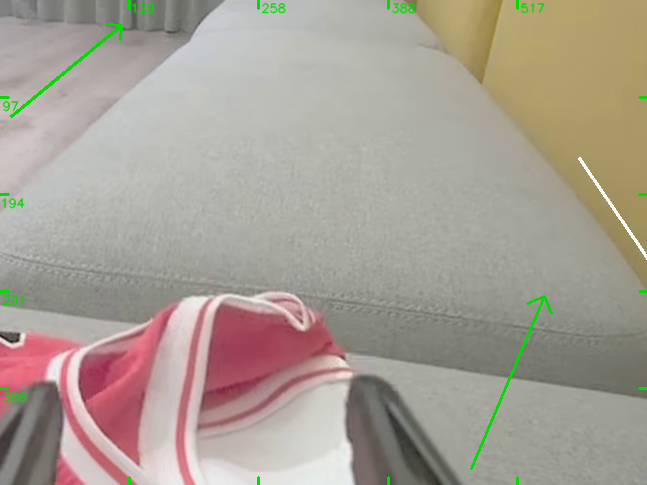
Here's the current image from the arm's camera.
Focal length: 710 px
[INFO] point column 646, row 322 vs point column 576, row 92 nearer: Point column 646, row 322.
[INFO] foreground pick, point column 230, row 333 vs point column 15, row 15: Point column 230, row 333.
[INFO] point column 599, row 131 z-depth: 85 centimeters.
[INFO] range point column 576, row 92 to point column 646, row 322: 47 centimeters.
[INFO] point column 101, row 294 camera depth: 49 centimeters.
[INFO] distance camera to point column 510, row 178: 72 centimeters.
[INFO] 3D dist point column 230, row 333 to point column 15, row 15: 378 centimeters.
